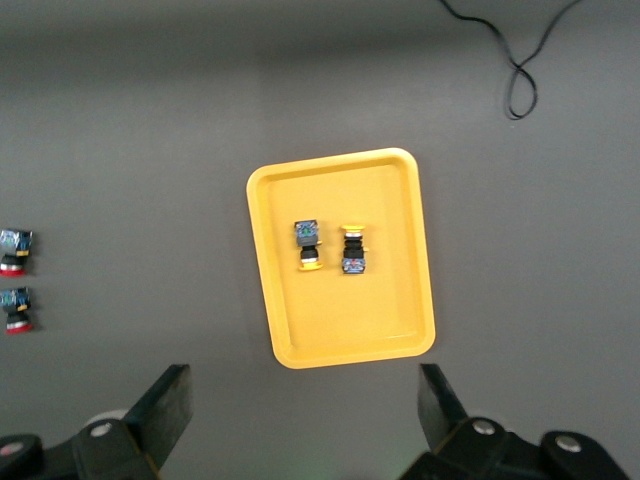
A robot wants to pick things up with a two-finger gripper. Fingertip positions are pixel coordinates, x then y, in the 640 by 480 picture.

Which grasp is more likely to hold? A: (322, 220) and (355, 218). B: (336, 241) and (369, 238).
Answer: B

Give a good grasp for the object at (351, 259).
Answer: [[337, 248], [370, 248]]

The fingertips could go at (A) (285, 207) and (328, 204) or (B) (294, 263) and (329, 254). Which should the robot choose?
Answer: B

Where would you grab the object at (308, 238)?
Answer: [[294, 246], [327, 241]]

